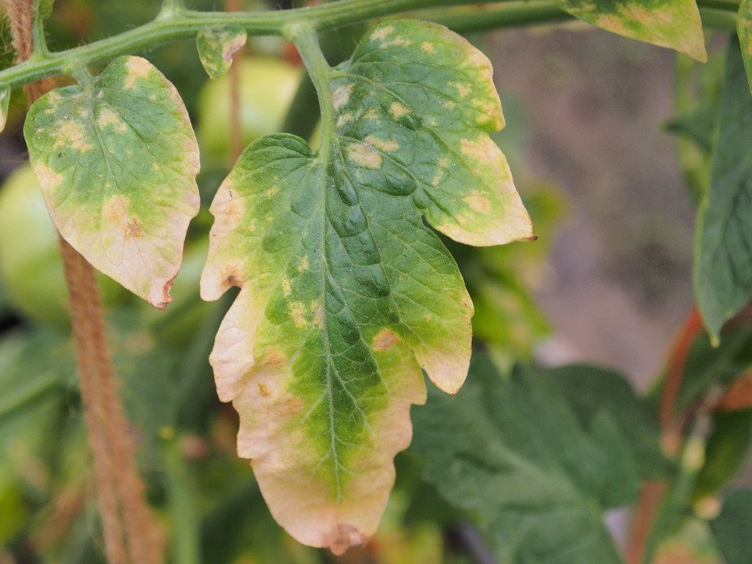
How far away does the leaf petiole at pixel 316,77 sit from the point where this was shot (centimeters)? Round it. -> Estimated at 16cm.
